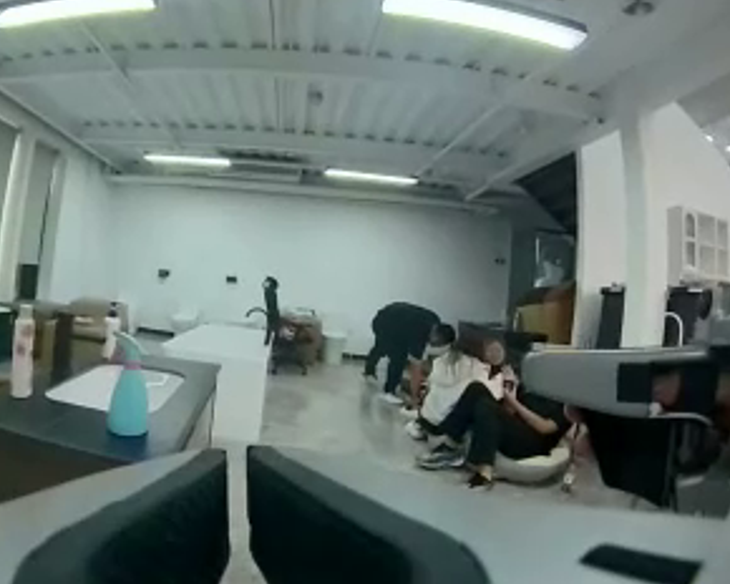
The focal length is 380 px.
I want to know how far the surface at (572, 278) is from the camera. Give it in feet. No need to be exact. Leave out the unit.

15

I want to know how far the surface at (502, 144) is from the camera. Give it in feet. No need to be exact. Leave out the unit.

14

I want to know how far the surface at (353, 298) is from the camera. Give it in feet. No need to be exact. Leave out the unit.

17

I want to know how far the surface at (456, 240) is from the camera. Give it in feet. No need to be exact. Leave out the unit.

18

